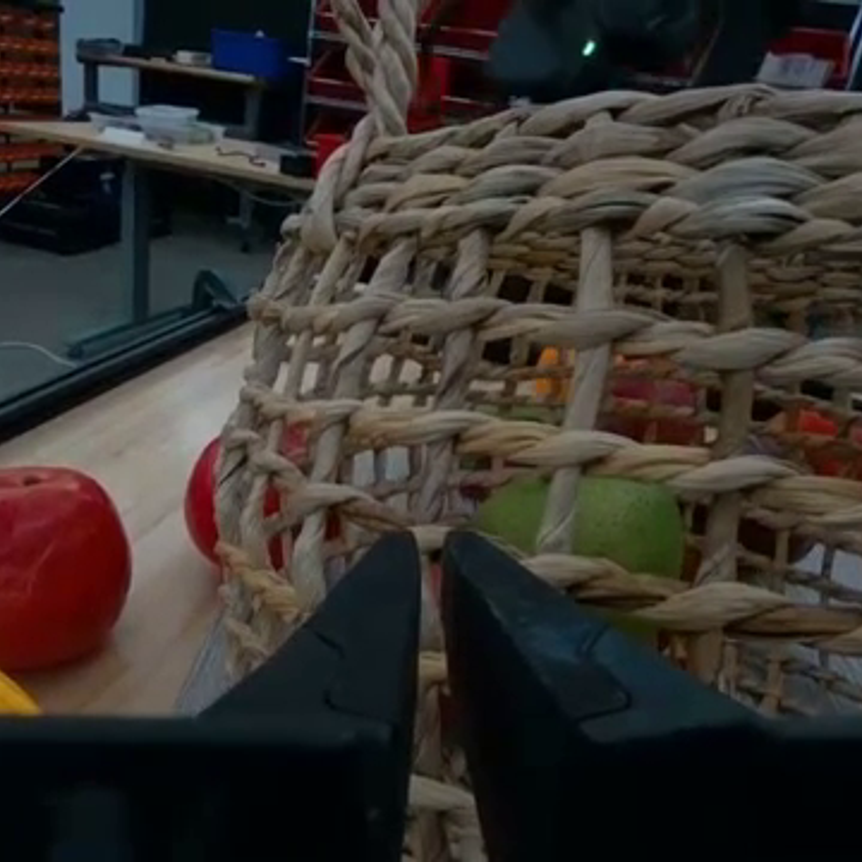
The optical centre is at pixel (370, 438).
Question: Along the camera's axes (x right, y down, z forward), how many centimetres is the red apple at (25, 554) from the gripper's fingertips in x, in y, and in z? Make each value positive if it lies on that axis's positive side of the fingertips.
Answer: [-13.7, 2.5, 17.4]

